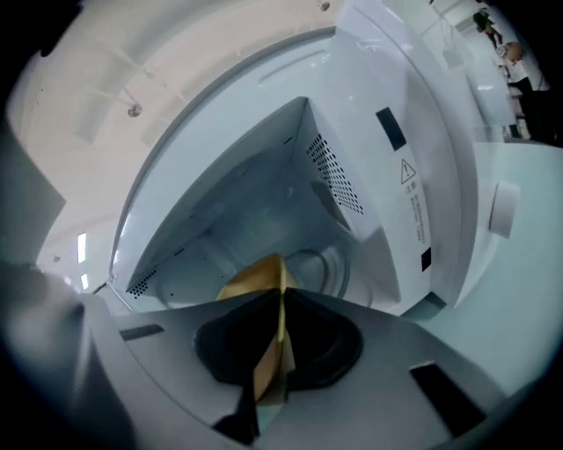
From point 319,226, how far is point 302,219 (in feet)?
0.154

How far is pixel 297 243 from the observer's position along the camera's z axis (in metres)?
0.329

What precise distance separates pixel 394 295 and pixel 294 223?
0.825ft

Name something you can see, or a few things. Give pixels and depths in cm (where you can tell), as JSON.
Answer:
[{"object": "warning label", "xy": [411, 206]}, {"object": "container", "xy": [251, 280], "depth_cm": 17.6}]

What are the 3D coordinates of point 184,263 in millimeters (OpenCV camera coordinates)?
(-206, 84, 233)

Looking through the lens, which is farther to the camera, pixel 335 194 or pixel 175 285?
pixel 175 285

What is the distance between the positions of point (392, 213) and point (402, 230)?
16mm

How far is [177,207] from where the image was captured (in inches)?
2.72

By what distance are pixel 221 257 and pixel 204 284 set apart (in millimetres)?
97

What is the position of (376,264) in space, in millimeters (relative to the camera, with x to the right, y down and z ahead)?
(94, 42, 113)

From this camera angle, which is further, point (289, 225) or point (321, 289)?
point (289, 225)

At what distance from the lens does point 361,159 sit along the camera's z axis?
0.056 metres

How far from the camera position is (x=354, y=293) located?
13.4 centimetres

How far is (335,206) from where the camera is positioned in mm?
152

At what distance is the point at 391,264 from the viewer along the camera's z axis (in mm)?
79

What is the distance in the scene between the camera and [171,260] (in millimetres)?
206

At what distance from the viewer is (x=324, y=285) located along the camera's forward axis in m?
0.178

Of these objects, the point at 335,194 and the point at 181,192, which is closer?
the point at 181,192
